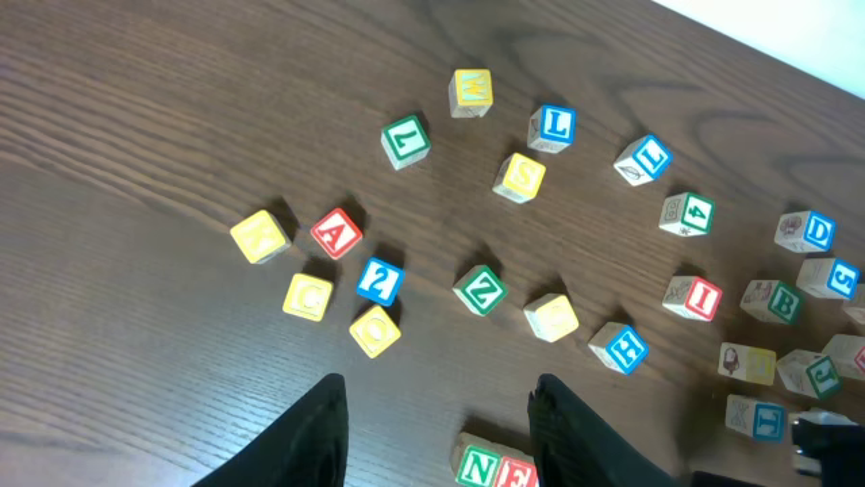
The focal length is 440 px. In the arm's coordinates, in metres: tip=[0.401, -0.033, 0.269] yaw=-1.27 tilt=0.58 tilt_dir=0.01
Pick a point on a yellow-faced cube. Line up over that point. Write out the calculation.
Yellow-faced cube: at (373, 330)
Where the gripper would land: (374, 318)
Gap right in the image ~ 0.000 m
Gap up in the image ~ -0.009 m
Image right, in the arm's axes = (cos(yaw), sin(yaw)) = (cos(-1.27), sin(-1.27)) = (0.296, -0.955)
Image up, in the arm's axes = (-sin(yaw), cos(yaw)) = (0.955, 0.296)
Move = gap right * image right + gap up * image up = 0.000 * (0.296, -0.955) + (-0.009) * (0.955, 0.296) = (-0.009, -0.003) m
Target = tip + move = (0.401, -0.033) + (-0.009, -0.003) = (0.392, -0.036) m
Distance to move = sqrt((-0.009)**2 + (-0.003)**2) = 0.009 m
Lined up to begin with (within 0.02 m)? 0.009 < 0.02, so yes
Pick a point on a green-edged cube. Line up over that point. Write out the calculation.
Green-edged cube: at (403, 135)
Where the gripper would land: (374, 318)
Gap right in the image ~ 0.019 m
Gap up in the image ~ 0.144 m
Image right, in the arm's axes = (cos(yaw), sin(yaw)) = (cos(-1.27), sin(-1.27)) = (0.296, -0.955)
Image up, in the arm's axes = (-sin(yaw), cos(yaw)) = (0.955, 0.296)
Move = gap right * image right + gap up * image up = 0.019 * (0.296, -0.955) + 0.144 * (0.955, 0.296) = (0.143, 0.024) m
Target = tip + move = (0.401, -0.033) + (0.143, 0.024) = (0.544, -0.009) m
Distance to move = sqrt(0.143**2 + 0.024**2) = 0.145 m
Lined up to begin with (within 0.02 m)? 0.145 >= 0.02, so no
